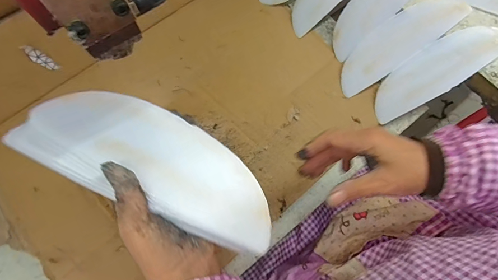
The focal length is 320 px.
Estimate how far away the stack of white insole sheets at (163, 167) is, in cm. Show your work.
Opposite edges: (3, 136), (267, 248)
True span ≈ 25.4 cm
Span in pixels = √((267 − 3)² + (248 − 136)²) = 287 px
Distance from the camera = focal length × true span / span in pixels = 320 × 25.4 / 287 = 28.3 cm
